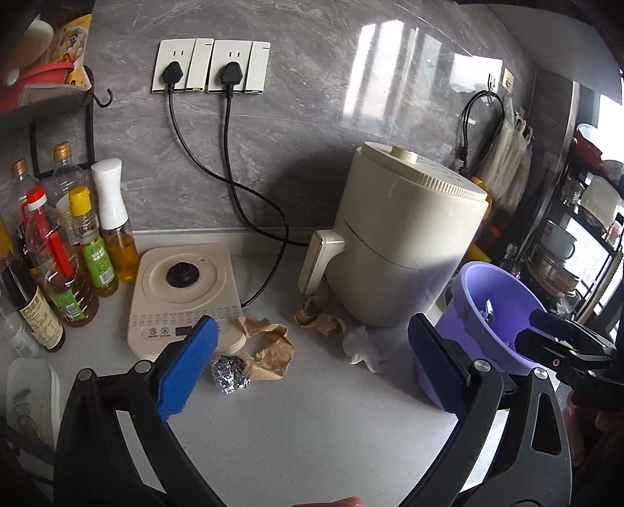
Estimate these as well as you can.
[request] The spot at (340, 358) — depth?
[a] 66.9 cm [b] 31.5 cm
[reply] b
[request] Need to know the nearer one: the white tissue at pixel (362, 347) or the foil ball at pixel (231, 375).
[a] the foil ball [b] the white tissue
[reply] a
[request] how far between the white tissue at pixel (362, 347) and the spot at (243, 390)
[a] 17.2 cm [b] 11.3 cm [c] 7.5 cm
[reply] a
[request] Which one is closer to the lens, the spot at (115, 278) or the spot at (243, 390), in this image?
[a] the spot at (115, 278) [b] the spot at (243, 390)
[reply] b
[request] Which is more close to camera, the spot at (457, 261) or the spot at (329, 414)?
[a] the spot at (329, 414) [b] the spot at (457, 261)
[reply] a
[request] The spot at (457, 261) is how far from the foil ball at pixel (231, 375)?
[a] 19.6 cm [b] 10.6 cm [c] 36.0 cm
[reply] c
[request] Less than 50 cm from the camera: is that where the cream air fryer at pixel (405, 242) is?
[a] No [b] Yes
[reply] b
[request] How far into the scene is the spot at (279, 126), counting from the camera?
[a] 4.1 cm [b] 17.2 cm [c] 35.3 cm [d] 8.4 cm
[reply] c
